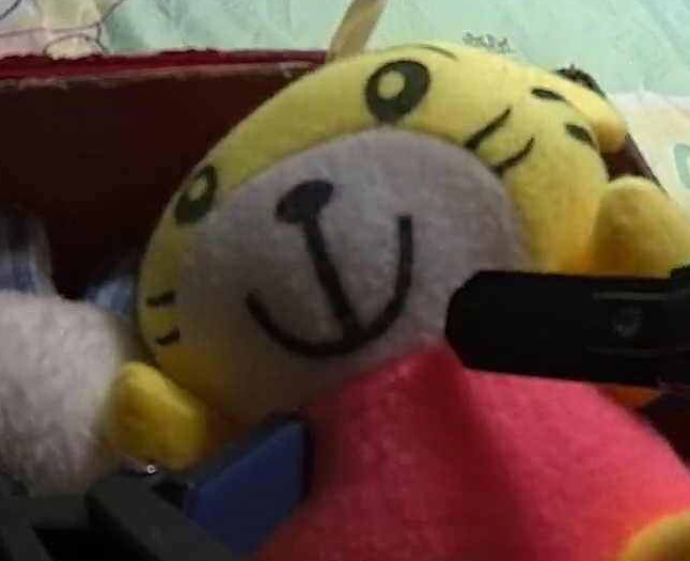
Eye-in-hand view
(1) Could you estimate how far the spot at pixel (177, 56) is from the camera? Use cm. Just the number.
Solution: 21.4
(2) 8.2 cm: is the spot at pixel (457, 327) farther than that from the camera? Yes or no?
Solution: yes
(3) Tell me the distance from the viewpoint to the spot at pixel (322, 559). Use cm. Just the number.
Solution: 13.4
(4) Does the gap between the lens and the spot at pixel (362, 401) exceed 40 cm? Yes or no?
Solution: no
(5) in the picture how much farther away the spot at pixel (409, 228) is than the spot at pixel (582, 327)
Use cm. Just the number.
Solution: 3.0
